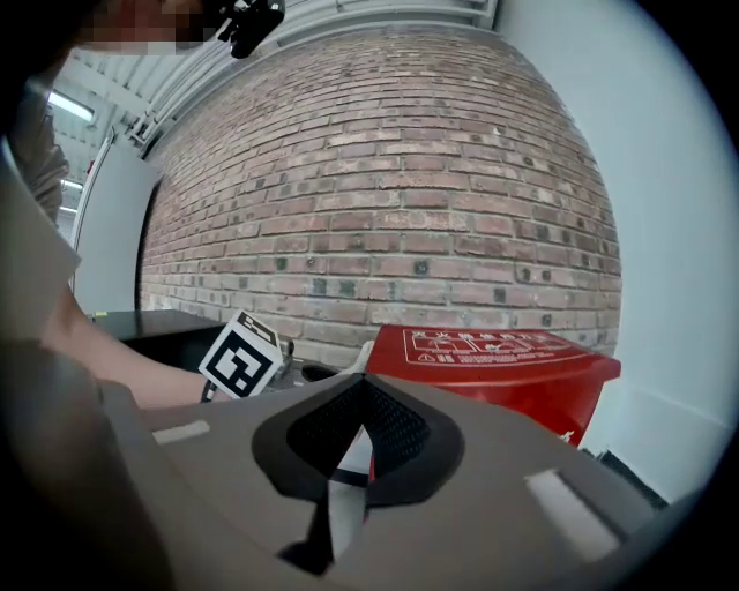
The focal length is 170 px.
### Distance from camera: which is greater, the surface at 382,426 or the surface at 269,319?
the surface at 269,319

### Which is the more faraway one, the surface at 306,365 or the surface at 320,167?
the surface at 320,167

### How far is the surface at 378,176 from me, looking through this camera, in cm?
43.0 centimetres

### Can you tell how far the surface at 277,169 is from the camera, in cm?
49.4 centimetres

